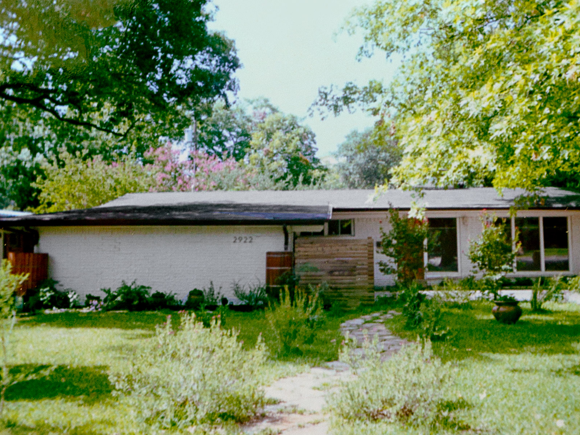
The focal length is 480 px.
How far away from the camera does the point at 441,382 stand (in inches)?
163

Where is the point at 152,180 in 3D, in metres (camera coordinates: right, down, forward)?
(-7.89, -2.13, 27.62)

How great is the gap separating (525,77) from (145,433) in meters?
6.47

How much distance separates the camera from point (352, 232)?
16.9 meters

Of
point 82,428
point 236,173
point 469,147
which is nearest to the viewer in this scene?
point 82,428

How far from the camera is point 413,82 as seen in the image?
44.1ft

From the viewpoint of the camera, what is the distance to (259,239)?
43.6 ft

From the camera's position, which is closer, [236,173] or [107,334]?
[107,334]

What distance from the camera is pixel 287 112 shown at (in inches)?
1621

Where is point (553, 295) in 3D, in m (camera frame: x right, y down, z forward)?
(6.72, 1.98, 12.04)

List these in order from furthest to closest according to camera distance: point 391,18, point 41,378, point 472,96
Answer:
point 391,18 → point 472,96 → point 41,378

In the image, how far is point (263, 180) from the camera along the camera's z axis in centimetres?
2943

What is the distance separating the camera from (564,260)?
16803 millimetres

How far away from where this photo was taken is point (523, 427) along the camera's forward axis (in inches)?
152

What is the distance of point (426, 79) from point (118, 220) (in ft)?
30.3

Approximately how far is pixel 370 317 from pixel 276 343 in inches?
137

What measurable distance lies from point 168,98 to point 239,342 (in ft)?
31.6

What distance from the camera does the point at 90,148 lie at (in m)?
29.9

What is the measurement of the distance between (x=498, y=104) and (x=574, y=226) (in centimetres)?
1108

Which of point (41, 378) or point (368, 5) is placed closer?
point (41, 378)

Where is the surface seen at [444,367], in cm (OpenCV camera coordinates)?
(160, 155, 493)

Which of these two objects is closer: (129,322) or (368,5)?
(129,322)

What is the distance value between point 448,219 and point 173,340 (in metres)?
14.0
